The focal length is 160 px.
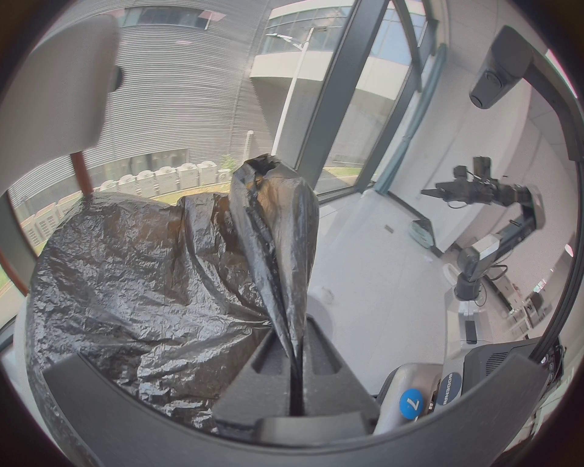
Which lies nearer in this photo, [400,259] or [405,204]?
[400,259]

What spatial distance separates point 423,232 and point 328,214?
157.1cm

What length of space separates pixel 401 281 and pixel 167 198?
150.8 centimetres

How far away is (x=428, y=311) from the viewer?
0.852m

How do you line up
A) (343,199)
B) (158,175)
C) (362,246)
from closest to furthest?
(158,175), (362,246), (343,199)

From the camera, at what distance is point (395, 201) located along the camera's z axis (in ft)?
8.745

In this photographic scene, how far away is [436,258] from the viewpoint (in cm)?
151.5

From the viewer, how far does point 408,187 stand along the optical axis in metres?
2.410

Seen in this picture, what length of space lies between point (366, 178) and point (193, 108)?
2.215 m

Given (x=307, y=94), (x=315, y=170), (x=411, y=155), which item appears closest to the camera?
(x=307, y=94)

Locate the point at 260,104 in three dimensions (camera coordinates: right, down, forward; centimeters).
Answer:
(-14.0, -57.5, 57.4)

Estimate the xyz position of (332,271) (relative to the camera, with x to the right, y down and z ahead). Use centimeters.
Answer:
(24.1, 22.4, 90.9)

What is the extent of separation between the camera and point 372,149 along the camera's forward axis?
5.890 feet

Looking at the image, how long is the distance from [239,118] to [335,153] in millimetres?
951

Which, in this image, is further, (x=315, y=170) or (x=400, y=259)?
(x=400, y=259)

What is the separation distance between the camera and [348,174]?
5.776 feet

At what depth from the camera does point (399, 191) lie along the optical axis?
255.3 centimetres

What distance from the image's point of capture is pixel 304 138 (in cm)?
88.9

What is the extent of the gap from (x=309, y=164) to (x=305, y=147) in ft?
0.376

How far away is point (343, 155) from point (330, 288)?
49.10 inches

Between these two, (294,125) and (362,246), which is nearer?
(294,125)

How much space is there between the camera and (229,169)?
27.39 inches

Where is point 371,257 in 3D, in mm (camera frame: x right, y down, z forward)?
(610, 187, 1124)
